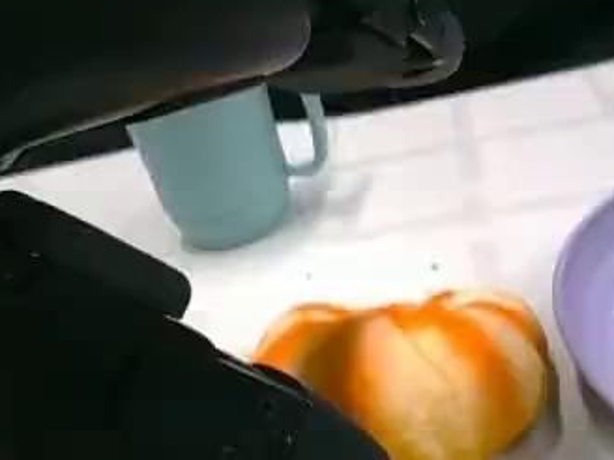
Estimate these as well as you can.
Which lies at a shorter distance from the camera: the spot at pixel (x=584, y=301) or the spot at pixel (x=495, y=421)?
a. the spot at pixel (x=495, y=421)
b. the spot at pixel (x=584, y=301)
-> a.
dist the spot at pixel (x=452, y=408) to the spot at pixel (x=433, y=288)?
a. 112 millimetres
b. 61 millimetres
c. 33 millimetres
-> a.
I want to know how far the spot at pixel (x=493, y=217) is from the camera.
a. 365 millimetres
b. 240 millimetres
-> a.
